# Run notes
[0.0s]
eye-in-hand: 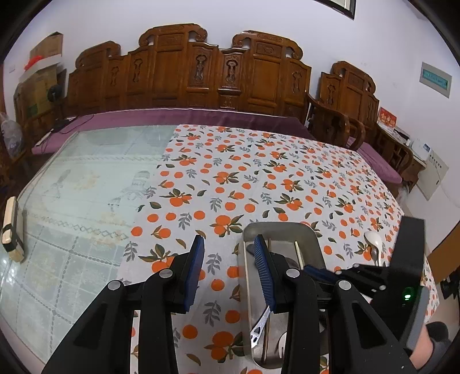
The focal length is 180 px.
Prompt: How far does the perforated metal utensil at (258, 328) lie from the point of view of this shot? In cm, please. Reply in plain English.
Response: I'd estimate 19.0 centimetres.

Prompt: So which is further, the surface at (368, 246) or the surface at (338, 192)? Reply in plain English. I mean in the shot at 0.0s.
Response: The surface at (338, 192).

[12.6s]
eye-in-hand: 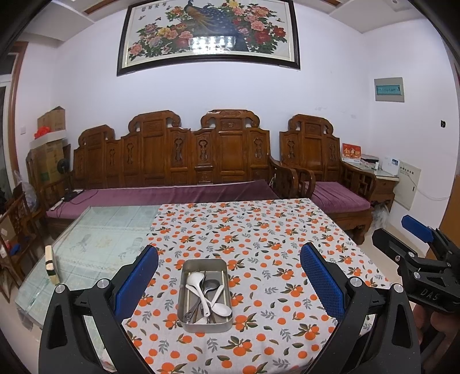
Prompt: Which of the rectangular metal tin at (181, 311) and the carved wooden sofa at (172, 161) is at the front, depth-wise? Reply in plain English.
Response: That would be the rectangular metal tin.

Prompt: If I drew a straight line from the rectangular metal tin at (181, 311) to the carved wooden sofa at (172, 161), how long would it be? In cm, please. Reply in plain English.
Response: Just about 134.0 centimetres.

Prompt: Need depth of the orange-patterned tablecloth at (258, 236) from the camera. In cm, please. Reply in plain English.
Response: It's about 67.0 centimetres away.

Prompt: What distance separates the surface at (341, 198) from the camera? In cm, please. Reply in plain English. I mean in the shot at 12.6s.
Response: The camera is 117.8 centimetres from the surface at (341, 198).

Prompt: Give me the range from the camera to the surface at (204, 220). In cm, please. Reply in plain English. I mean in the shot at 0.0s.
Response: The depth is 32.0 centimetres.

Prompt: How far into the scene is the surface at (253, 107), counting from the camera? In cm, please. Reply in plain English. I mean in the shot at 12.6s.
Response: 146.0 centimetres from the camera.

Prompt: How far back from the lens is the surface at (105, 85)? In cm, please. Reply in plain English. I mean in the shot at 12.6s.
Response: Depth: 121.2 centimetres.

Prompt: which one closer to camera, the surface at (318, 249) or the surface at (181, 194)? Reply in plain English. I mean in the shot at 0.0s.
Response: The surface at (318, 249) is nearer the lens.

